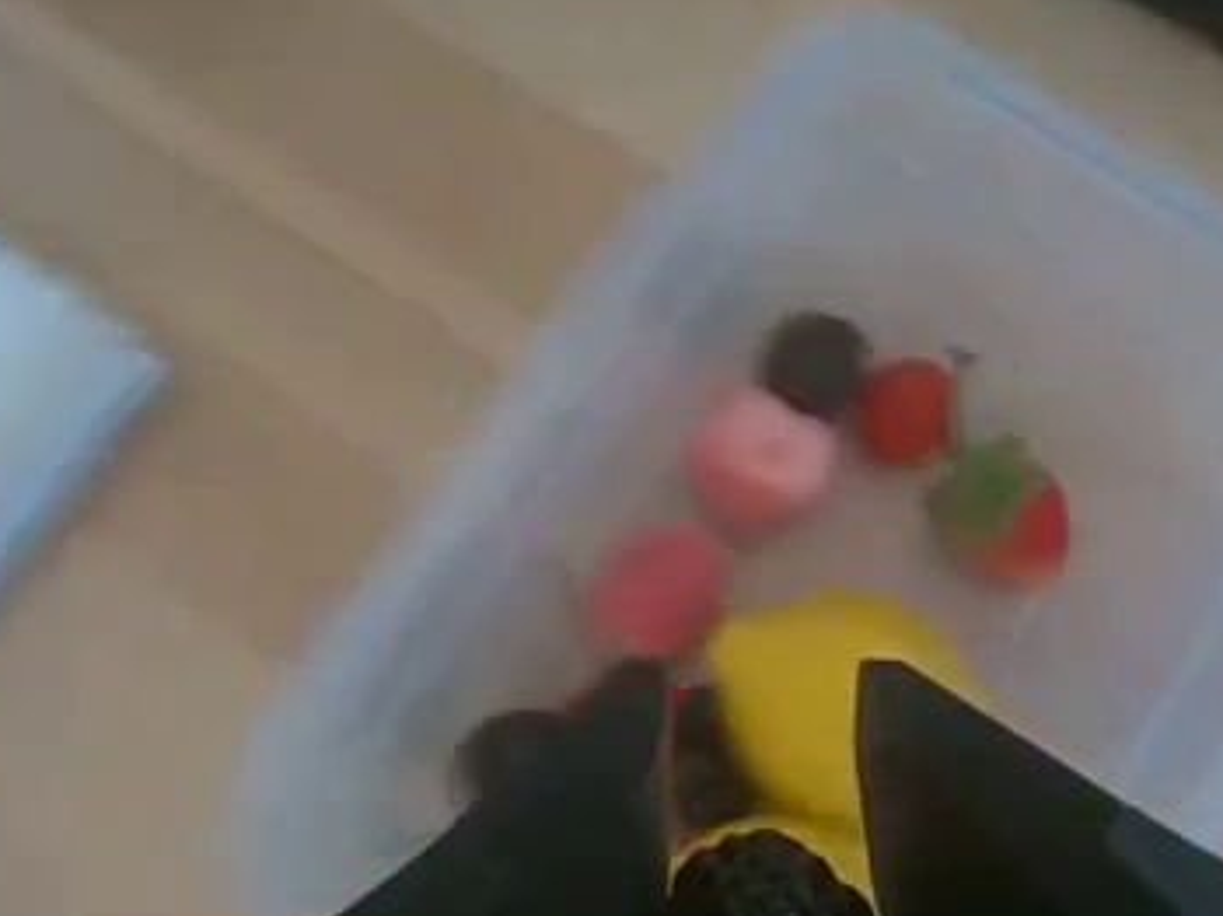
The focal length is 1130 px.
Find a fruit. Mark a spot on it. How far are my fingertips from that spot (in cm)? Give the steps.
Where the fingertips would meet: at (789, 727), depth ≈ 10.9 cm
Fruit: at (812, 354), depth ≈ 24.7 cm
Ahead = object depth − fingertip depth = 24.7 − 10.9 = 13.8 cm
Right of the fingertips ≈ 1.9 cm
Down from the fingertips ≈ -5.8 cm
Total distance = √(ahead² + right² + down²) = √(13.8² + 1.9² + (-5.8)²) = 15.1 cm
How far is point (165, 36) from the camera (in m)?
0.283
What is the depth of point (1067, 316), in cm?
26.8
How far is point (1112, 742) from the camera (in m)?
0.250
